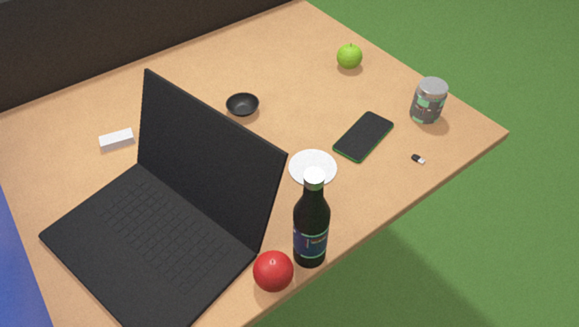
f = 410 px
For this photo, is the bottle at [311, 221] or the laptop at [173, 213] closer to the camera?
[1] the bottle [2] the laptop
[1]
which is deeper the block at [117, 139] or the spot at pixel [384, 273]
[1] the block at [117, 139] [2] the spot at pixel [384, 273]
[2]
Is the spot at pixel [143, 63] more remote from the camera than the jar at [429, 100]?
[1] Yes [2] No
[1]
Compute the depth of the spot at pixel [385, 63] in camera coordinates.
[1] 36.4 centimetres [2] 199.4 centimetres [3] 113.1 centimetres [4] 64.2 centimetres
[3]
